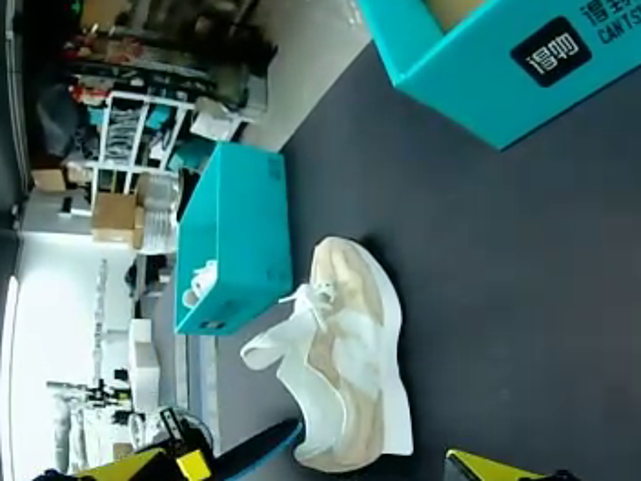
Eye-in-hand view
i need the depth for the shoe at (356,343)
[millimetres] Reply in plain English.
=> The depth of the shoe at (356,343) is 388 mm.
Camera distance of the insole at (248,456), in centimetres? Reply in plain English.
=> The z-distance from the camera to the insole at (248,456) is 31.5 cm.
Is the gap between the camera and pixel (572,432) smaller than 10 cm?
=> No.
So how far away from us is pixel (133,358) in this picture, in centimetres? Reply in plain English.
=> Looking through the camera, pixel (133,358) is about 205.3 cm away.
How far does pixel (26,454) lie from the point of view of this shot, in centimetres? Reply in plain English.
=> Along the camera's viewing axis, pixel (26,454) is 311.1 cm out.
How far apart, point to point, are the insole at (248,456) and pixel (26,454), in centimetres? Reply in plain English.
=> The straight-line distance between the insole at (248,456) and pixel (26,454) is 506.7 cm.
